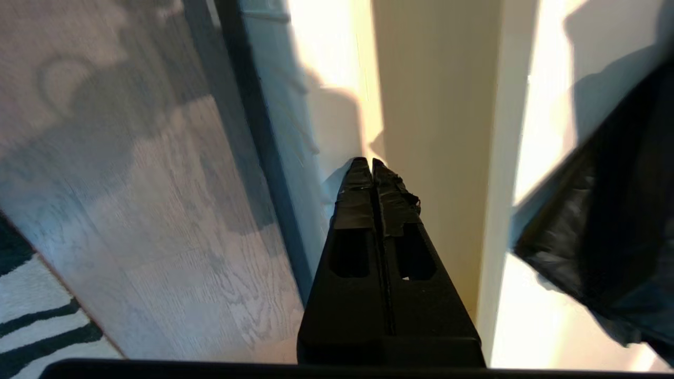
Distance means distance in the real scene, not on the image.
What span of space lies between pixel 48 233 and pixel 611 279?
0.65 meters

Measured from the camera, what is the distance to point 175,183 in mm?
522

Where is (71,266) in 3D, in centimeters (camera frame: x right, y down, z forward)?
(-41.8, 11.7, 52.3)

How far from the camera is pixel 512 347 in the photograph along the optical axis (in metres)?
0.22

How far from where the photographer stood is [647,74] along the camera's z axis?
14.6 centimetres

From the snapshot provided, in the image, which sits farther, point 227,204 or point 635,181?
point 227,204

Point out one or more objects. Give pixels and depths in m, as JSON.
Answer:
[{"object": "umbrella fabric", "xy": [606, 231], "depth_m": 0.143}]

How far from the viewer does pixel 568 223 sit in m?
0.15

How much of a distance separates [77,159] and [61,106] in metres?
0.07

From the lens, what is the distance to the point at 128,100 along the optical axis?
453mm

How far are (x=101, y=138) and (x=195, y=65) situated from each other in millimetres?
165

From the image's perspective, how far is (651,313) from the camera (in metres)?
0.13

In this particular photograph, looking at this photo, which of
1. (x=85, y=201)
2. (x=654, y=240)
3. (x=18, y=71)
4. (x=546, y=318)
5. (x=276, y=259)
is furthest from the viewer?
(x=276, y=259)

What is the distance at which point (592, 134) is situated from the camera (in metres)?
0.15

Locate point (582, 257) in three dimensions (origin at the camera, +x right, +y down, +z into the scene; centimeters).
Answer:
(10.7, 2.9, 14.8)

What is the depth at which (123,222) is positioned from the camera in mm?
522

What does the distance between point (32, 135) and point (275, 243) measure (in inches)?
15.02
